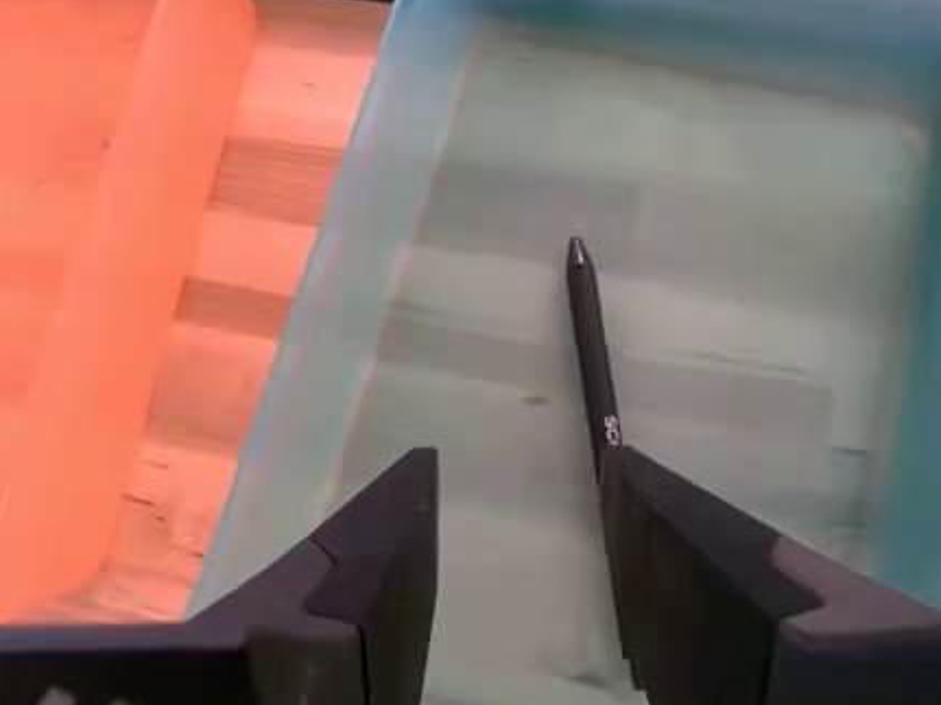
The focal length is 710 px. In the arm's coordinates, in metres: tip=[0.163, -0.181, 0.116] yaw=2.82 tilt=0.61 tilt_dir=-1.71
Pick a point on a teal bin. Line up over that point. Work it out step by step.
Teal bin: at (793, 125)
Spot straight below the gripper: (541, 503)
Gap right in the picture ≈ 0.094 m
Gap up in the picture ≈ 0.135 m
Picture right, in the arm's axes = (cos(yaw), sin(yaw)) = (cos(2.82), sin(2.82)) = (-0.949, 0.316)
Picture up, in the arm's axes = (-sin(yaw), cos(yaw)) = (-0.316, -0.949)
Move = gap right · picture right + gap up · picture up = 0.094 · (-0.949, 0.316) + 0.135 · (-0.316, -0.949) = (-0.132, -0.098) m
Target = tip + move = (0.163, -0.181) + (-0.132, -0.098) = (0.031, -0.279) m
Distance to move = √((-0.132)² + (-0.098)²) = 0.164 m
Already lined up (within 0.02 m)? 0.164 ≥ 0.02, so no
